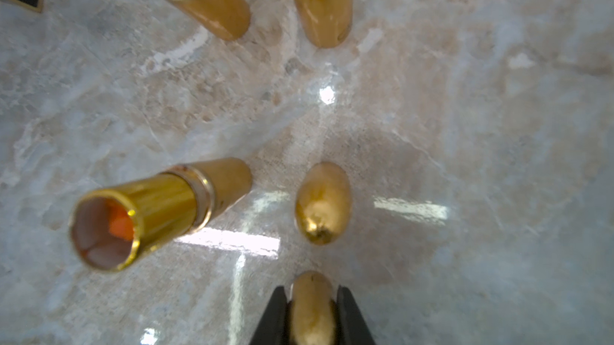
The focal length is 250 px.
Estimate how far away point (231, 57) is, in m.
0.104
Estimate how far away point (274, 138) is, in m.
0.104
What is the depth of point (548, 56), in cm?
9.0
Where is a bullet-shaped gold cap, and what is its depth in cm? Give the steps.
Position in the image: (312, 324)
Endpoints: (289, 324), (336, 324)
Size in pixels = 336 − 289 = 47 px
True size ≈ 1.3 cm
Depth = focal length × true size ÷ size in pixels = 250 × 1.3 ÷ 47 = 6.9 cm
